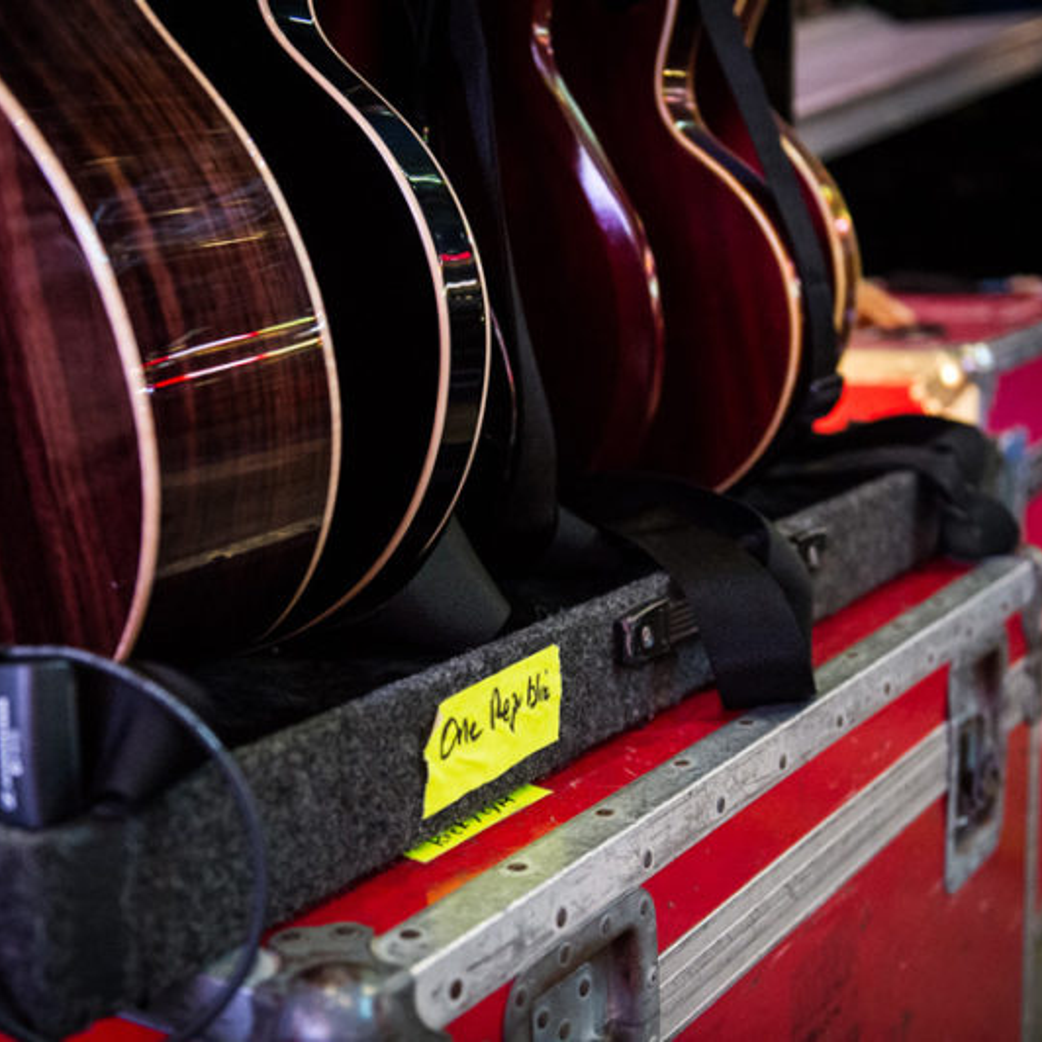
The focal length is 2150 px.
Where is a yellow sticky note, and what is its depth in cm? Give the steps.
Location: (492, 727)
Endpoints: (424, 794), (559, 663)
Apparent size = √((559 − 424)² + (794 − 663)²) = 188 px
Physical size ≈ 8.7 cm
Depth = focal length × physical size / apparent size = 2150 × 8.7 / 188 = 99.5 cm
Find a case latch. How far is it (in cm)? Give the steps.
Location: (974, 762)
Endpoints: (954, 892), (984, 653)
Apparent size = √((984 − 954)² + (892 − 653)²) = 241 px
Physical size ≈ 15.7 cm
Depth = focal length × physical size / apparent size = 2150 × 15.7 / 241 = 140.1 cm
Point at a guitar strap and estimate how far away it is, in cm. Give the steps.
Location: (913, 451)
Endpoints: (778, 461), (1015, 518)
Apparent size = √((1015 − 778)² + (518 − 461)²) = 244 px
Physical size ≈ 15.7 cm
Depth = focal length × physical size / apparent size = 2150 × 15.7 / 244 = 138.3 cm
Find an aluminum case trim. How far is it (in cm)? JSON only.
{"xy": [692, 798], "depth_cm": 103.7}
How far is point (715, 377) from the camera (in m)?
1.26
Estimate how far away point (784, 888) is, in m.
1.14
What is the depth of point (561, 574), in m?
1.15
